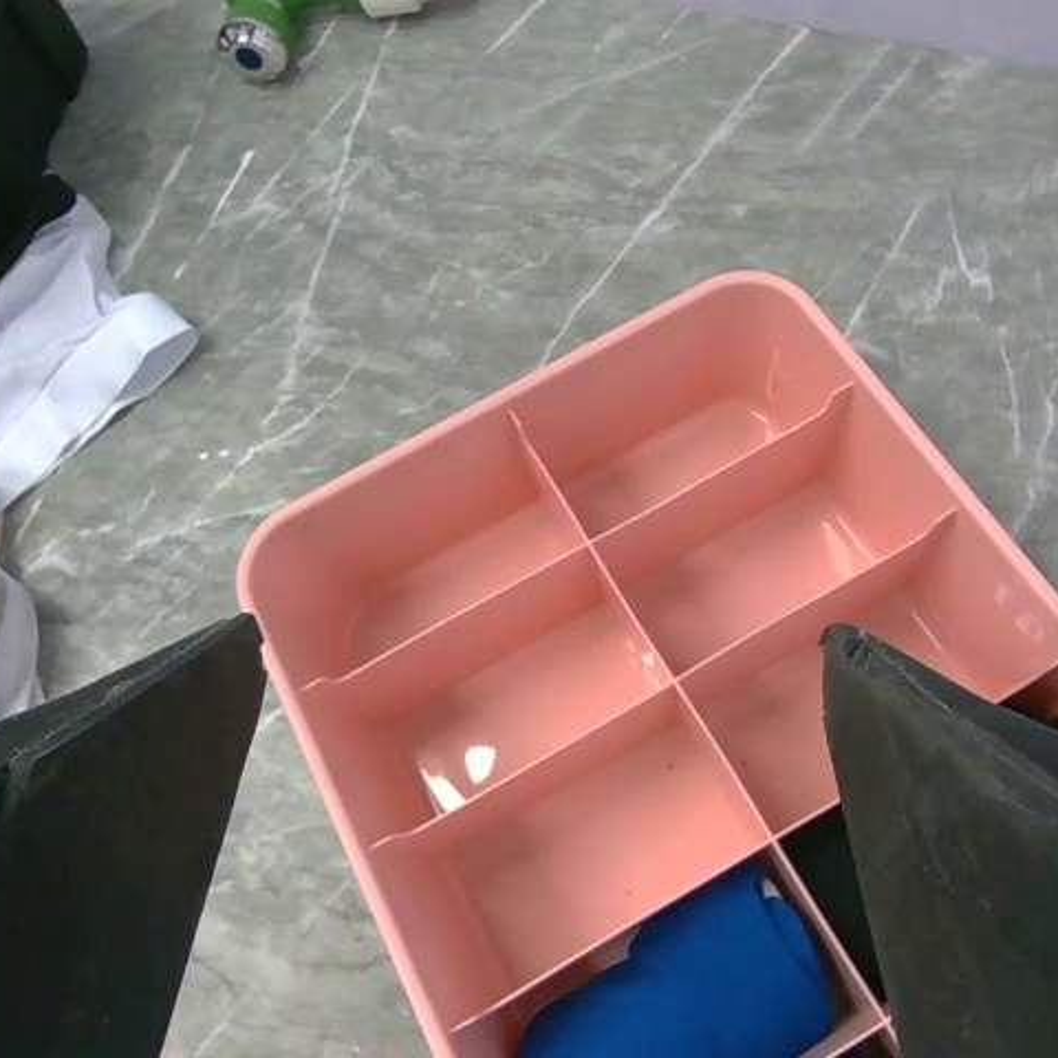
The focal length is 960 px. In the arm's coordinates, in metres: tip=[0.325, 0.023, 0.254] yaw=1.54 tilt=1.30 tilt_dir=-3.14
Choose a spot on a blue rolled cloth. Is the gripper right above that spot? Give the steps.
Blue rolled cloth: at (702, 981)
Going straight down, the gripper lands at: (630, 834)
Gap right in the image ≈ 0.025 m
Gap up in the image ≈ -0.051 m
Image right, in the arm's axes = (cos(yaw), sin(yaw)) = (cos(1.54), sin(1.54)) = (0.031, 1.000)
Image up, in the arm's axes = (-sin(yaw), cos(yaw)) = (-1.000, 0.031)
Move = gap right × image right + gap up × image up = 0.025 × (0.031, 1.000) + (-0.051) × (-1.000, 0.031) = (0.052, 0.023) m
New position = tip + move = (0.325, 0.023) + (0.052, 0.023) = (0.377, 0.046) m
Distance to move = √(0.052² + 0.023²) = 0.057 m
Lined up (within 0.02 m)? 0.057 ≥ 0.02, so no
